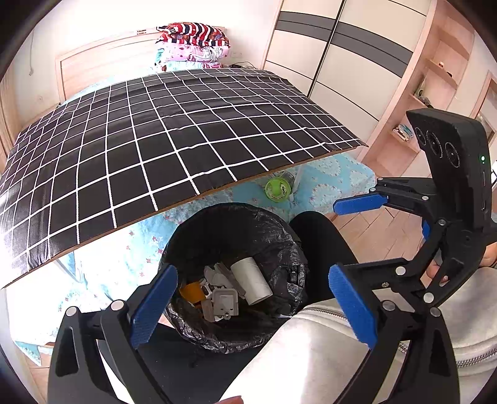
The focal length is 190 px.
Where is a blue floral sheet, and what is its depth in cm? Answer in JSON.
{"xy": [326, 177], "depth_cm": 71.5}
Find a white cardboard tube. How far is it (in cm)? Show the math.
Pixel: (252, 280)
Opposite edges: (240, 286), (262, 274)
Span in pixels = sqrt((262 - 240)^2 + (286 - 274)^2) = 25 px
Physical span ≈ 5.4 cm
Depth = focal length * physical span / span in pixels = 190 * 5.4 / 25 = 41.0 cm
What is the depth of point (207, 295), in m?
0.38
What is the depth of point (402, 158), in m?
1.53
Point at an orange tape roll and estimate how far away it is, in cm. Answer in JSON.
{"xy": [191, 294], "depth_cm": 35.0}
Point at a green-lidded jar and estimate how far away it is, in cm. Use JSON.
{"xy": [277, 188], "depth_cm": 54.4}
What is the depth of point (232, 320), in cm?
34.5
